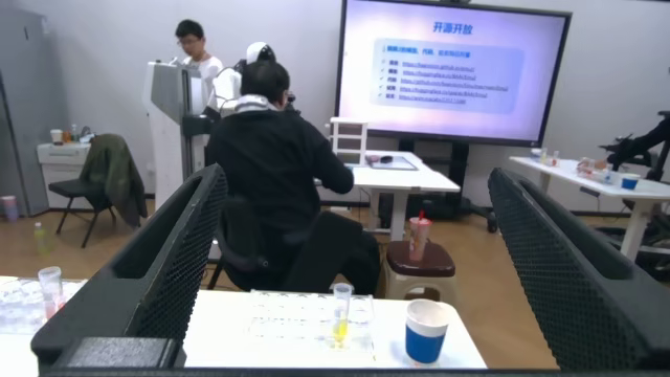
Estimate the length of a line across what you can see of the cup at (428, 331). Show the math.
Real size: about 6.3 cm
Edge pixels: (407, 331), (445, 332)
Size in pixels = sqrt((445 - 407)^2 + (332 - 331)^2) = 38 px
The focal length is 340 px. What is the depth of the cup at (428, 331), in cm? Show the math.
Depth = focal length * real size / size in pixels = 340 * 6.3 / 38 = 56.4 cm
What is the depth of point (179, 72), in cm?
210.0
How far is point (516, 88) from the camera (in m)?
2.980
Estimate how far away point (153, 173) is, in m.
3.495
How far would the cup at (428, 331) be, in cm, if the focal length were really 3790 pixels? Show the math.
Depth = focal length * real size / size in pixels = 3790 * 6.3 / 38 = 628.3 cm
